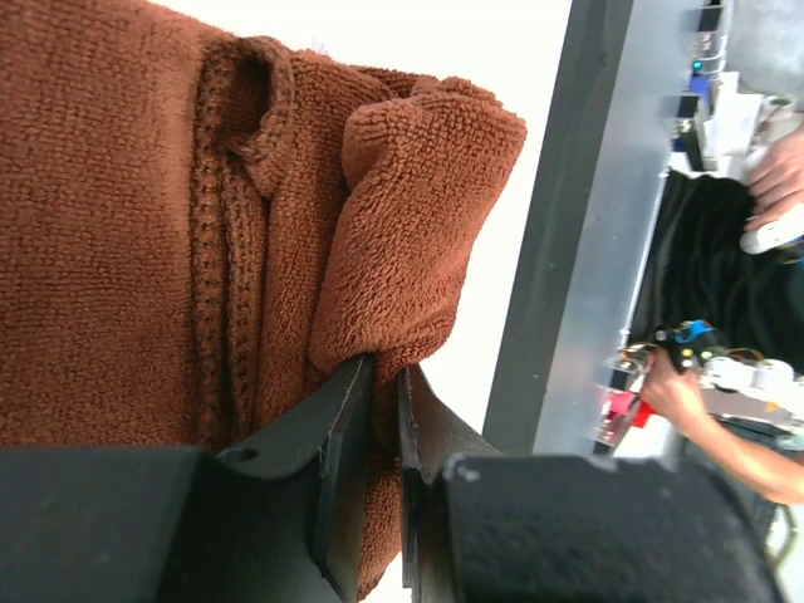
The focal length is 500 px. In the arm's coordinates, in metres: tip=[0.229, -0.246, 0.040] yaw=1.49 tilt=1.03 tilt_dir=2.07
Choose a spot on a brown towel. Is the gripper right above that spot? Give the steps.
Brown towel: at (239, 216)
Going straight down, the gripper lands at: (315, 338)
Gap right in the image ≈ -0.028 m
Gap up in the image ≈ 0.047 m
Image right, in the arm's axes = (cos(yaw), sin(yaw)) = (cos(1.49), sin(1.49)) = (0.081, 0.997)
Image up, in the arm's axes = (-sin(yaw), cos(yaw)) = (-0.997, 0.081)
Move = gap right · image right + gap up · image up = -0.028 · (0.081, 0.997) + 0.047 · (-0.997, 0.081) = (-0.049, -0.024) m
Goal = tip + move = (0.229, -0.246) + (-0.049, -0.024) = (0.180, -0.270) m
Distance to move = √((-0.049)² + (-0.024)²) = 0.055 m
Lined up (within 0.02 m)? 0.055 ≥ 0.02, so no
